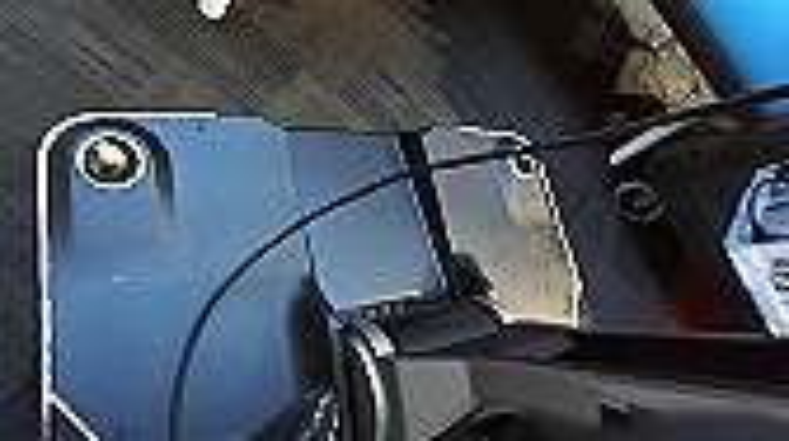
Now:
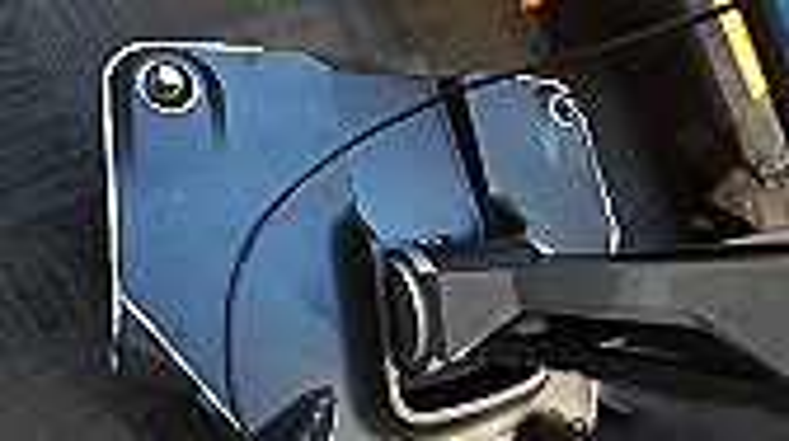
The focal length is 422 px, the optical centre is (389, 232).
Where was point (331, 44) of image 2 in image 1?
[205, 99]
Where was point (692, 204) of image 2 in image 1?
[603, 101]
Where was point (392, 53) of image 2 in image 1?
[273, 81]
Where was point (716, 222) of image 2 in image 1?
[629, 111]
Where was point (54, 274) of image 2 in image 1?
out of view
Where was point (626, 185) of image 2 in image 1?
[544, 111]
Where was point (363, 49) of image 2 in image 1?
[242, 89]
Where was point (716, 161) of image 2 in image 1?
[611, 51]
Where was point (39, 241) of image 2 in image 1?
out of view
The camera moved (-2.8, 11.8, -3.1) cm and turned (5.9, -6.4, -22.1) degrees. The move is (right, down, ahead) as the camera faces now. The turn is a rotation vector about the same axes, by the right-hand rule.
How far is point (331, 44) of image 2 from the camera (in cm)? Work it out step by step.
Match in image 1: (205, 99)
Lens distortion: small
Corrected for the turn = (205, 99) rotated by (-5.9, 6.4, 22.1) degrees = (313, 102)
Parallax in y = 102 − 44 = 58 px
Pixels from centre = 102 − 232 = -130 px
Depth = (focal length × move down − pixels from centre × move ahead) ÷ parallax = (422 × 11.8 − (-130) × (-3.1)) ÷ 58 = (4979.6 − 403) ÷ 58 = 4576.6 ÷ 58 = 78.9 cm
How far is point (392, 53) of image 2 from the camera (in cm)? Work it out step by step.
Match in image 1: (273, 81)
Lens distortion: small
Corrected for the turn = (273, 81) rotated by (-5.9, 6.4, 22.1) degrees = (378, 108)
Parallax in y = 108 − 53 = 55 px
Pixels from centre = 108 − 232 = -124 px
Depth = (focal length × move down − pixels from centre × move ahead) ÷ parallax = (422 × 11.8 − (-124) × (-3.1)) ÷ 55 = (4979.6 − 384.4) ÷ 55 = 4595.2 ÷ 55 = 83.5 cm
